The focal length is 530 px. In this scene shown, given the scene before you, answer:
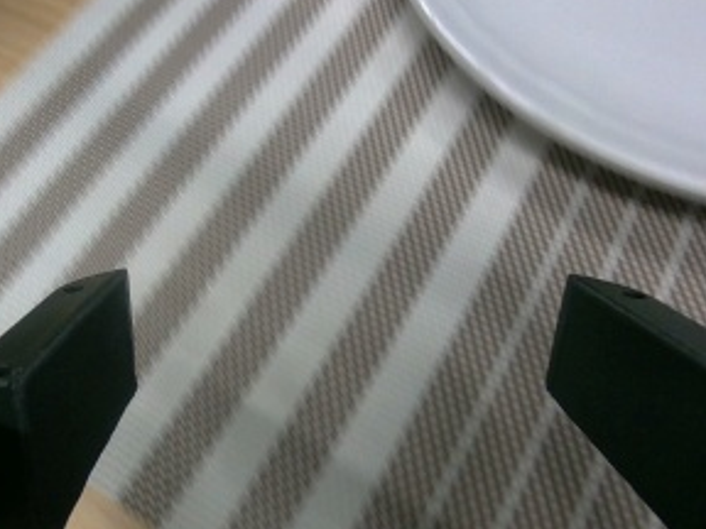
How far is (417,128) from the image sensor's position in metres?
0.151

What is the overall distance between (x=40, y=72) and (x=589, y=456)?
7.15 inches

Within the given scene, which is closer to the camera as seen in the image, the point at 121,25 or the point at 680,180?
the point at 680,180

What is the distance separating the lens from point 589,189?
0.475 ft

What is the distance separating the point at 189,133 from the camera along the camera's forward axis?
0.484 feet

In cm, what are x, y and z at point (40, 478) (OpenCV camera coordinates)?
(-3.7, 2.6, 5.9)

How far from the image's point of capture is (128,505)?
107mm

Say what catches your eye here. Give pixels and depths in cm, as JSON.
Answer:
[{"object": "white plate", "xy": [628, 67], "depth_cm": 15.8}]

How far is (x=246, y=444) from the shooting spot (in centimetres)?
11.3

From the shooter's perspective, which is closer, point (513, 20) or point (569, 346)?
point (569, 346)

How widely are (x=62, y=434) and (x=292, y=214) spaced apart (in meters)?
0.085

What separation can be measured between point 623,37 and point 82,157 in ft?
0.518

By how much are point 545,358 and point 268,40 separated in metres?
0.120

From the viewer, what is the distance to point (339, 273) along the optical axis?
0.132m

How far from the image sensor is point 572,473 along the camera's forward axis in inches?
4.53

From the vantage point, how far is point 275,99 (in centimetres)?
15.4

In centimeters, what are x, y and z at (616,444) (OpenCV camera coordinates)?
(3.9, 2.7, 8.4)

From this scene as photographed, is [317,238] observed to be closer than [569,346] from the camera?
No
